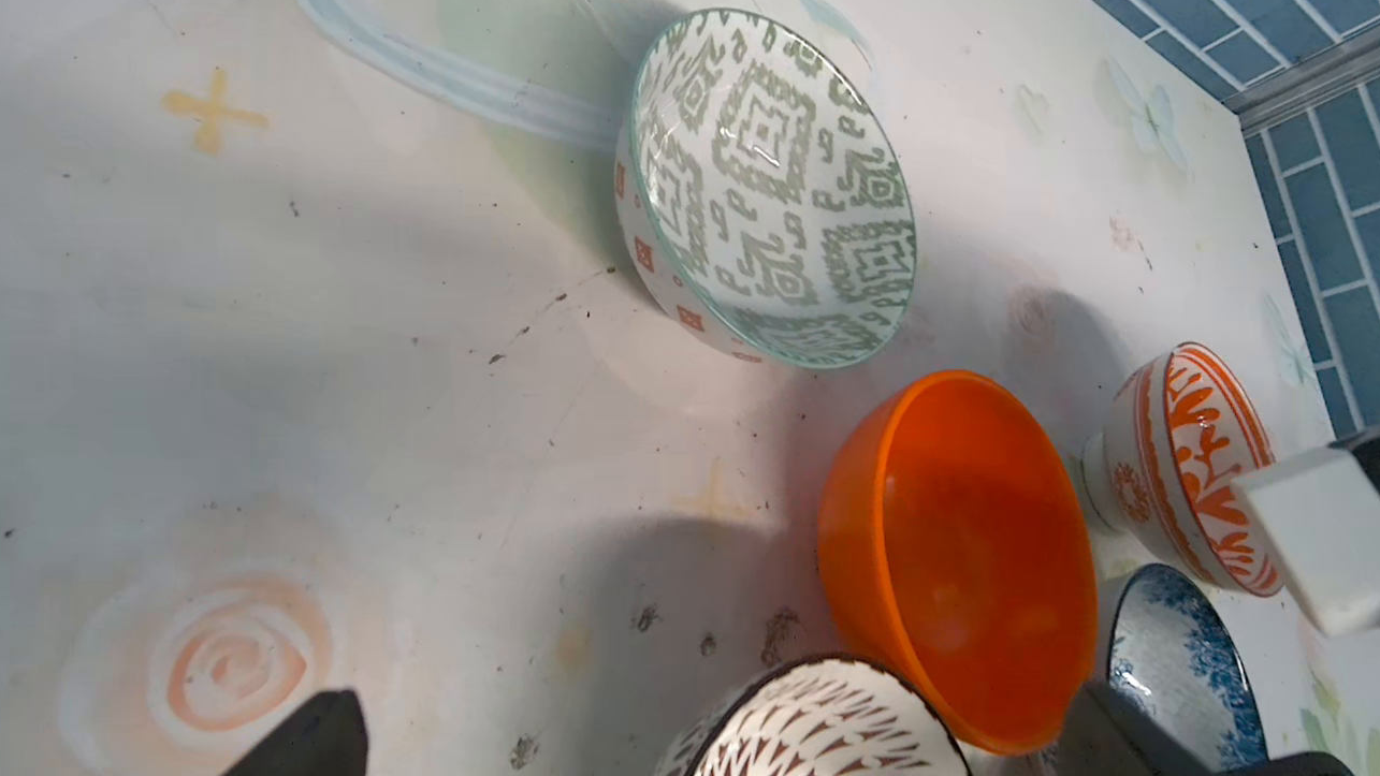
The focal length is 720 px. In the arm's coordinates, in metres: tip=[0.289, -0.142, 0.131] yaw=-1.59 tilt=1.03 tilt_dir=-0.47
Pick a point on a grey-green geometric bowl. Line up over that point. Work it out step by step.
Grey-green geometric bowl: at (770, 192)
Going straight down, the gripper lands at: (435, 665)
Gap right in the image: about 0.101 m
Gap up in the image: about 0.153 m
Image right, in the arm's axes = (cos(yaw), sin(yaw)) = (cos(-1.59), sin(-1.59)) = (-0.019, -1.000)
Image up, in the arm's axes = (-sin(yaw), cos(yaw)) = (1.000, -0.019)
Move = gap right * image right + gap up * image up = 0.101 * (-0.019, -1.000) + 0.153 * (1.000, -0.019) = (0.151, -0.104) m
Target = tip + move = (0.289, -0.142) + (0.151, -0.104) = (0.440, -0.246) m
Distance to move = sqrt(0.151^2 + (-0.104)^2) = 0.183 m
Lined up already (within 0.02 m)? 0.183 >= 0.02, so no
